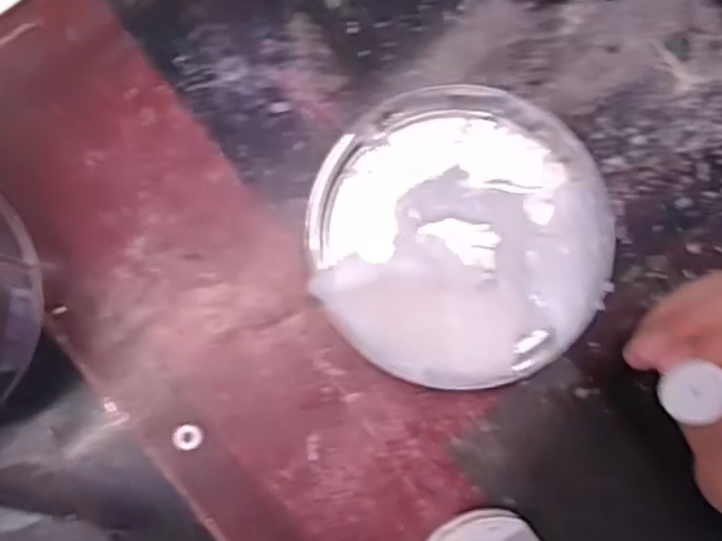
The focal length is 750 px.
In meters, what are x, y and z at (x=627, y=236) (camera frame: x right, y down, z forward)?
(0.121, -0.015, 0.336)

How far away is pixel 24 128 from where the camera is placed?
0.34m

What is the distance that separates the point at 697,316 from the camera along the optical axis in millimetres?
228

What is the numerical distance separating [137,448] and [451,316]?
14.4 cm

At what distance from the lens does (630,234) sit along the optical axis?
336 millimetres

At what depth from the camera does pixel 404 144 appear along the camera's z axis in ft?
1.12

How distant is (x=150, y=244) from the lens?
0.33 m

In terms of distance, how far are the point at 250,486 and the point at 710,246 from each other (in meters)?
0.23

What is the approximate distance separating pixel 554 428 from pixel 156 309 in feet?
0.60

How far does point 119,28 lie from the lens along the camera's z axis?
13.47 inches

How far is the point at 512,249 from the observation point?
333 millimetres

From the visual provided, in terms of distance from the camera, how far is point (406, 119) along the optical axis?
341mm

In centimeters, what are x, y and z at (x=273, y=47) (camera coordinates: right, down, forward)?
(-3.8, -9.7, 34.4)

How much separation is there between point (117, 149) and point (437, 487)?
201mm

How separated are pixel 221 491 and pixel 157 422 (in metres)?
0.04

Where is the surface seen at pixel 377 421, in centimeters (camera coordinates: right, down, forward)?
(0.8, 6.6, 32.7)

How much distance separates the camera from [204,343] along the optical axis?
0.33 m

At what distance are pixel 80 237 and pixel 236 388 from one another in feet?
0.30
